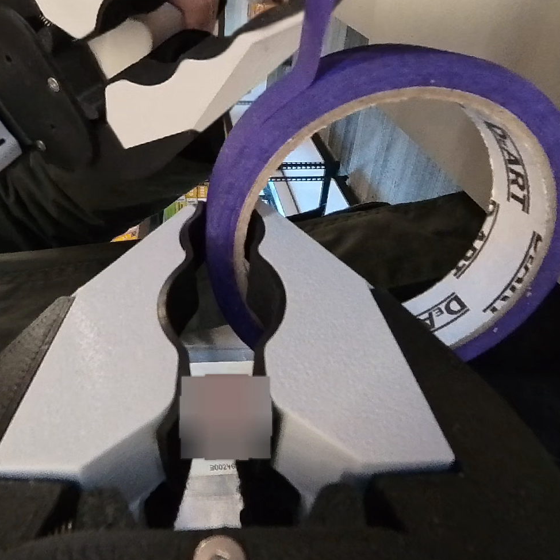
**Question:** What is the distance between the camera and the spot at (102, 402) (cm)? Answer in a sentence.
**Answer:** Seen from the camera, the spot at (102, 402) lies at a depth of 7.2 cm.

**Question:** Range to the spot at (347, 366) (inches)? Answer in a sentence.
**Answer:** The spot at (347, 366) is at a depth of 3.2 in.

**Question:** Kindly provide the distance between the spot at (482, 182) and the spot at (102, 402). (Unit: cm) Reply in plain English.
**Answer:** Straight-line distance, the spot at (482, 182) to the spot at (102, 402): 29.6 cm.

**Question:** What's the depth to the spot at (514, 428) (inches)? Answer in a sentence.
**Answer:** Measured from the camera, the spot at (514, 428) is 3.0 in away.

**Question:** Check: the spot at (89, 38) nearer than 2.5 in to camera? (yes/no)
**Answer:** No

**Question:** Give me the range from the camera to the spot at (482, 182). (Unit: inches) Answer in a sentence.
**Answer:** Relative to the camera, the spot at (482, 182) sits at a depth of 12.2 in.

